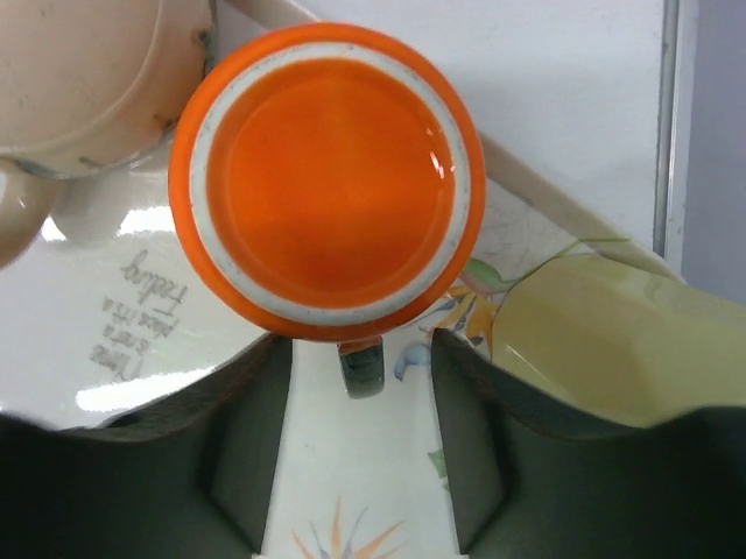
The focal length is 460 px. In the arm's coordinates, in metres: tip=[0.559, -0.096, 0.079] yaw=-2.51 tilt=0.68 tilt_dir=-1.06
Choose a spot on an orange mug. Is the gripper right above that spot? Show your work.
Orange mug: pixel (328, 175)
Going straight down, the gripper lands at: (361, 335)
Offset right in the image ~ -0.011 m
Offset up in the image ~ 0.050 m
Image right, in the arm's axes = (cos(yaw), sin(yaw)) = (cos(-2.51), sin(-2.51)) = (-0.807, -0.590)
Image up, in the arm's axes = (-sin(yaw), cos(yaw)) = (0.590, -0.807)
Move = offset right * image right + offset up * image up = -0.011 * (-0.807, -0.590) + 0.050 * (0.590, -0.807) = (0.038, -0.034) m
Goal = tip + move = (0.559, -0.096) + (0.038, -0.034) = (0.597, -0.130) m
Length of the move = sqrt(0.038**2 + (-0.034)**2) = 0.051 m
Lined up (within 0.02 m)? 0.051 >= 0.02, so no
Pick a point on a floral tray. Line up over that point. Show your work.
Floral tray: pixel (351, 502)
Going straight down, the gripper lands at: (361, 335)
Offset right in the image ~ 0.001 m
Offset up in the image ~ -0.110 m
Image right, in the arm's axes = (cos(yaw), sin(yaw)) = (cos(-2.51), sin(-2.51)) = (-0.807, -0.590)
Image up, in the arm's axes = (-sin(yaw), cos(yaw)) = (0.590, -0.807)
Move = offset right * image right + offset up * image up = 0.001 * (-0.807, -0.590) + (-0.110) * (0.590, -0.807) = (-0.066, 0.088) m
Goal = tip + move = (0.559, -0.096) + (-0.066, 0.088) = (0.493, -0.008) m
Length of the move = sqrt((-0.066)**2 + 0.088**2) = 0.110 m
Lined up before moving (within 0.02 m)? 0.110 >= 0.02, so no
